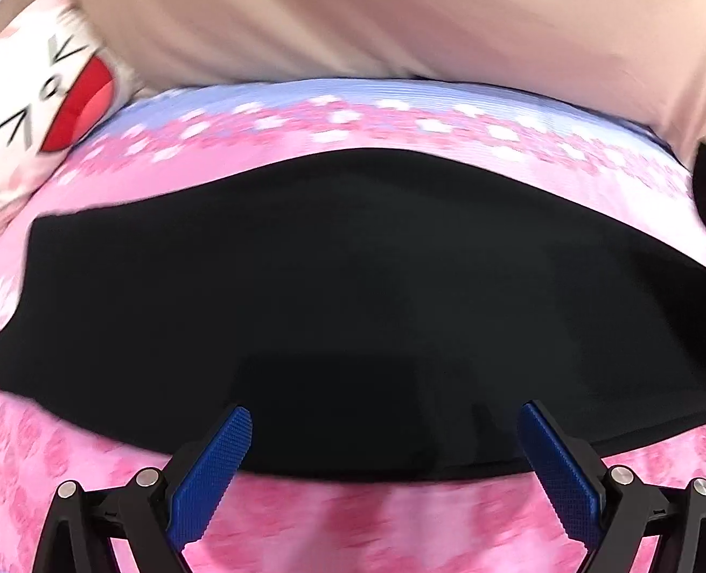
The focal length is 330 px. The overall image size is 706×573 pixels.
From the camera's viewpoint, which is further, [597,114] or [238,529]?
[597,114]

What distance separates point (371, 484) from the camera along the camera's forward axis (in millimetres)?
148

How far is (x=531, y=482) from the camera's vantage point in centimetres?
14.3

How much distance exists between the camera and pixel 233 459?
0.092 m

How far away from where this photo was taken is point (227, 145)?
34.4 cm

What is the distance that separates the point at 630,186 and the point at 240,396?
0.521 meters

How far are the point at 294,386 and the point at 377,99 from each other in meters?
0.406

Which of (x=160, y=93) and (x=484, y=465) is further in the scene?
(x=160, y=93)

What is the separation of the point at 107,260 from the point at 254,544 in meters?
0.231

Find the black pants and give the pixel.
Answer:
[329, 301]

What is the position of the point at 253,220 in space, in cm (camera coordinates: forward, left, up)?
(22.2, 6.9, 4.6)

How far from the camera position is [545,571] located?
10.6cm

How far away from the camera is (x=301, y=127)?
363 mm

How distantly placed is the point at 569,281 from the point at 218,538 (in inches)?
10.70

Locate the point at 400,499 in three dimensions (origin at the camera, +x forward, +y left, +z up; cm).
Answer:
(14.4, -2.3, -10.9)

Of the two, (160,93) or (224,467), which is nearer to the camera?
(224,467)

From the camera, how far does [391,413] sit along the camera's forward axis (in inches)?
6.11

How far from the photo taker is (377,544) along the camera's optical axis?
130 millimetres
